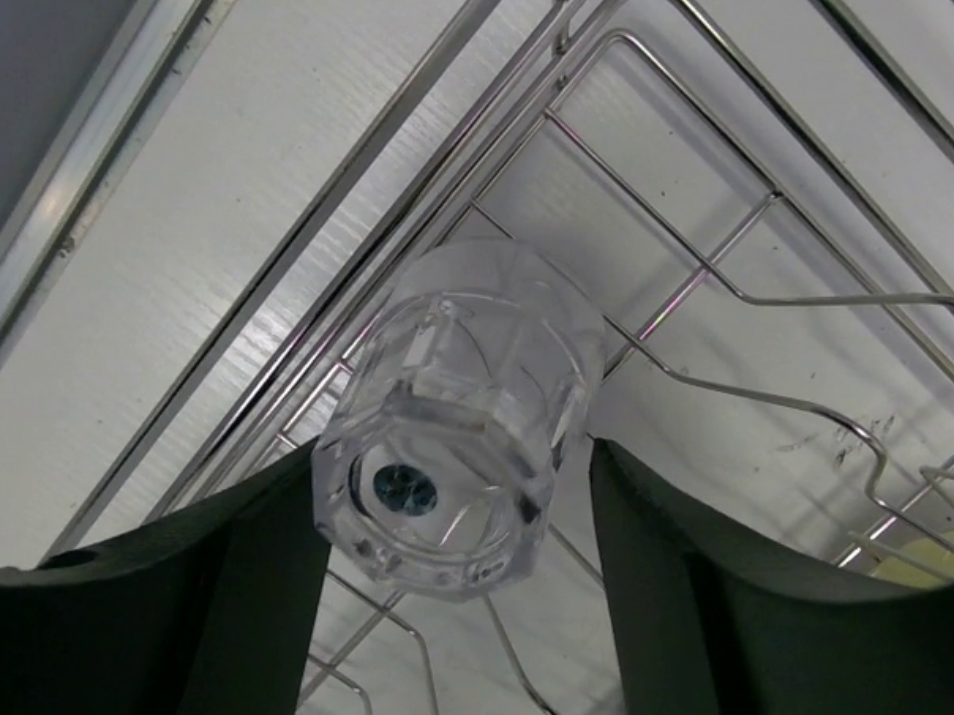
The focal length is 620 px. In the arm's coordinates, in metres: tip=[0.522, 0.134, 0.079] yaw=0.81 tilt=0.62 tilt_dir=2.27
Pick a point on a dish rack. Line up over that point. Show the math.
Dish rack: at (526, 119)
Going straight down, the gripper lands at: (465, 449)
Gap right in the picture ≈ 0.020 m
Gap up in the picture ≈ 0.082 m
Picture right, in the arm's axes = (cos(yaw), sin(yaw)) = (cos(0.81), sin(0.81)) = (0.689, 0.724)
Picture up, in the arm's axes = (-sin(yaw), cos(yaw)) = (-0.724, 0.689)
Move = gap right * picture right + gap up * picture up = 0.020 * (0.689, 0.724) + 0.082 * (-0.724, 0.689) = (-0.046, 0.071) m
New position = tip + move = (0.522, 0.134) + (-0.046, 0.071) = (0.476, 0.205) m
Distance to move = sqrt((-0.046)^2 + 0.071^2) = 0.085 m
Lined up before moving (within 0.02 m)? 0.085 >= 0.02, so no
